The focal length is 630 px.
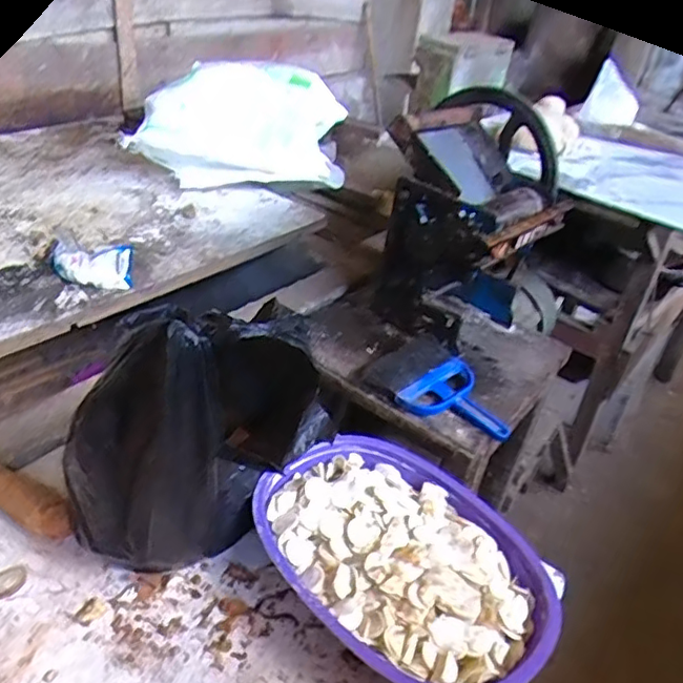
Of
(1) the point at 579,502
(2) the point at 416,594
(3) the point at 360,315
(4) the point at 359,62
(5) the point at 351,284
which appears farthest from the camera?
(4) the point at 359,62

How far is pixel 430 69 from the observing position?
1756 mm

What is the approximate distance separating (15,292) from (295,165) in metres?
0.678

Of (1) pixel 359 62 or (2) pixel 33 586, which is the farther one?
(1) pixel 359 62

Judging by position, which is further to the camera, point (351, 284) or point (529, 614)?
point (351, 284)

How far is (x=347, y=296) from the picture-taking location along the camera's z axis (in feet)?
3.818

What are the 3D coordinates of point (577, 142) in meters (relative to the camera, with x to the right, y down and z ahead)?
(0.398, -0.336, 1.058)

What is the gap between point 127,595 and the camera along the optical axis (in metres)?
0.596

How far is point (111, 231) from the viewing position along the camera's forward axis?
1.165 metres

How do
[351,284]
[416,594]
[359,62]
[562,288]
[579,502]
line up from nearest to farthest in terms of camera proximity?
[416,594] → [351,284] → [562,288] → [579,502] → [359,62]

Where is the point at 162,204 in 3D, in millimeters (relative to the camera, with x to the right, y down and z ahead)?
(-368, -282, 1289)

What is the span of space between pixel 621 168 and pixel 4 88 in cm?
142.9

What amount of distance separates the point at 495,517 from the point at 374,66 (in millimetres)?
2425

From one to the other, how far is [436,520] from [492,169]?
0.551 meters

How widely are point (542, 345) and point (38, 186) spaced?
41.16 inches

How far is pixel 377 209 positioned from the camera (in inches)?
69.45

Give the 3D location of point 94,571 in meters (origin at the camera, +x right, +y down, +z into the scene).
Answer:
(-0.243, 0.225, 0.616)

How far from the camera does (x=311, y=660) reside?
0.567 m

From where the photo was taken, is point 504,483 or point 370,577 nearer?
point 370,577

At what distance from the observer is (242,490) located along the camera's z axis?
2.030 feet

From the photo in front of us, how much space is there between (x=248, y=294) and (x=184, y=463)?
0.700m

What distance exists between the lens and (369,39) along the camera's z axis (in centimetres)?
266.5

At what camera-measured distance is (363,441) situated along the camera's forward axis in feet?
2.344
